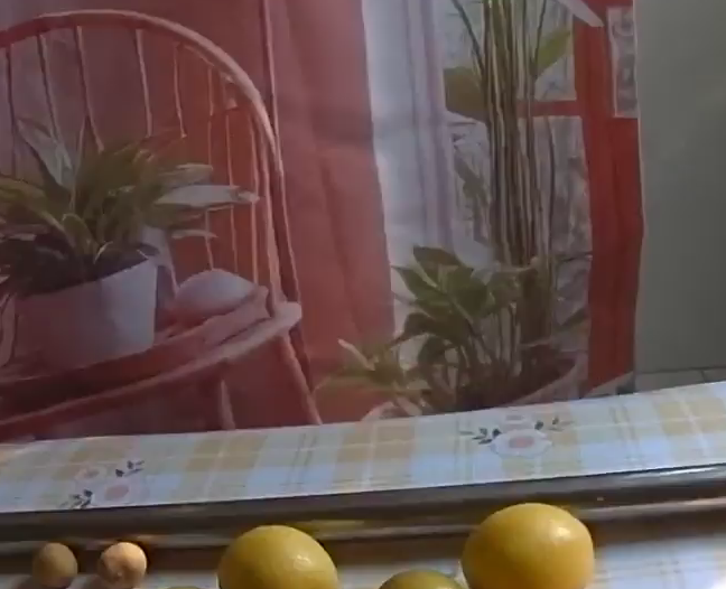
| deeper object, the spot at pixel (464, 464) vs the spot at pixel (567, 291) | the spot at pixel (567, 291) |
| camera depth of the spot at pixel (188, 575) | 0.435 m |
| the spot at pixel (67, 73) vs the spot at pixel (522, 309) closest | the spot at pixel (67, 73) |
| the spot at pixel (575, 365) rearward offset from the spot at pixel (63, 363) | 0.309 m |
